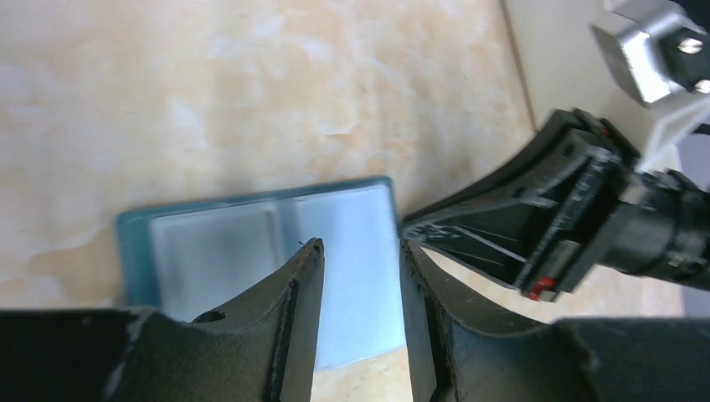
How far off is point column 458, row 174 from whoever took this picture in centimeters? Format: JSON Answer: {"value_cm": 28.9}
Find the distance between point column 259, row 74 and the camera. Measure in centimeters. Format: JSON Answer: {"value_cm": 19.9}
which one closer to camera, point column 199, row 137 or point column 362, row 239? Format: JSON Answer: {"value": "point column 199, row 137"}
